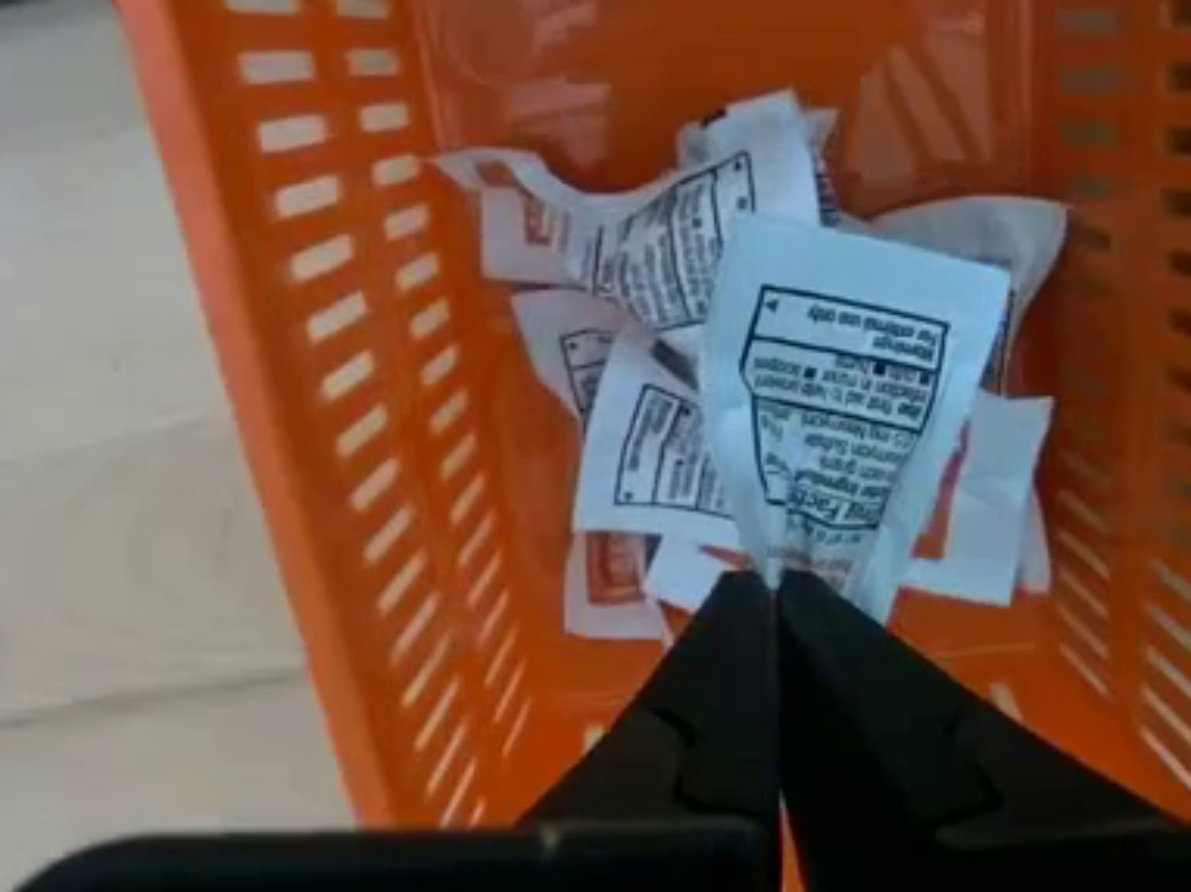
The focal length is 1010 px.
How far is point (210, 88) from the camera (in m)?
0.095
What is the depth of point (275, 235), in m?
0.105
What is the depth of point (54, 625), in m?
0.177
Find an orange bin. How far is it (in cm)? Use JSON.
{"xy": [1080, 29], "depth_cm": 13.1}
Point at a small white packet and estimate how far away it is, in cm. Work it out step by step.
Position in the image: (650, 494)
Endpoints: (655, 532), (675, 371)
Apparent size = sqrt((675 - 655)^2 + (532 - 371)^2) = 162 px
True size: about 2.4 cm
Distance from the camera = focal length * true size / apparent size = 1010 * 2.4 / 162 = 15.0 cm
